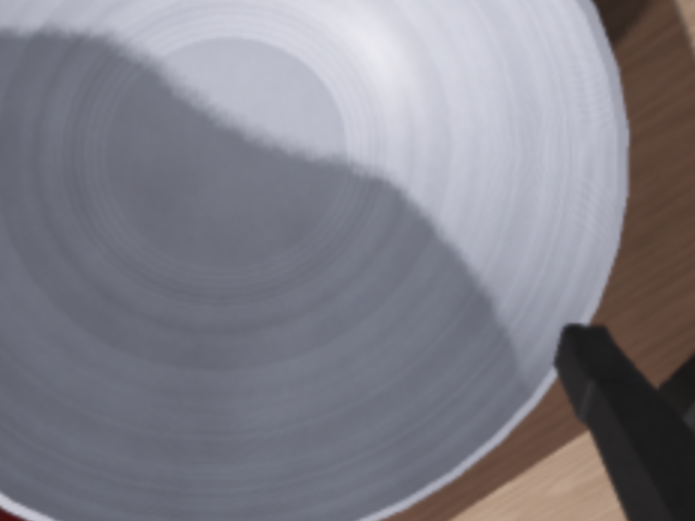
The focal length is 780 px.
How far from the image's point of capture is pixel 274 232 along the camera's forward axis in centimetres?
26.0

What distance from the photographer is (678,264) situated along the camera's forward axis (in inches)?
12.42

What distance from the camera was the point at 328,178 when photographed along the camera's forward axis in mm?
257

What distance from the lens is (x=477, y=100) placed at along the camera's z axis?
23.3cm

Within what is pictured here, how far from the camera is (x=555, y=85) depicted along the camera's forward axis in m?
0.209

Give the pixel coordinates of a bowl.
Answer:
(229,175)

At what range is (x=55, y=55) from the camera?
8.23 inches

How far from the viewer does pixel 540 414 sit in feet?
1.082

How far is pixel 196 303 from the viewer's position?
260 millimetres
